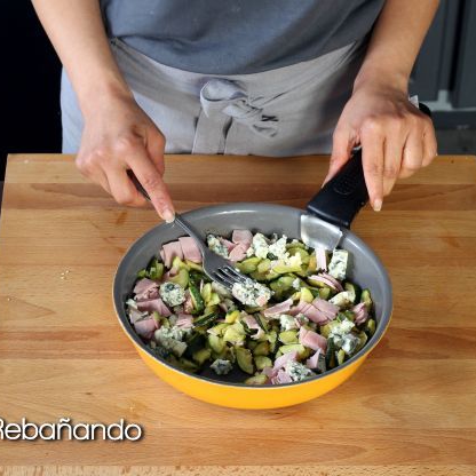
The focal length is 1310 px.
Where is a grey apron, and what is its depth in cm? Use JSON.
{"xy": [232, 104], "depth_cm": 139.6}
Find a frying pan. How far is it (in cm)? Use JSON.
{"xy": [267, 222], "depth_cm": 126.5}
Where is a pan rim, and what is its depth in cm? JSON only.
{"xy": [238, 211], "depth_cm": 125.9}
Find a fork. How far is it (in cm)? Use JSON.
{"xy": [208, 255], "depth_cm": 123.3}
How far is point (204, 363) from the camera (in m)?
1.177
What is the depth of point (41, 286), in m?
1.272
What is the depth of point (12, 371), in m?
1.198
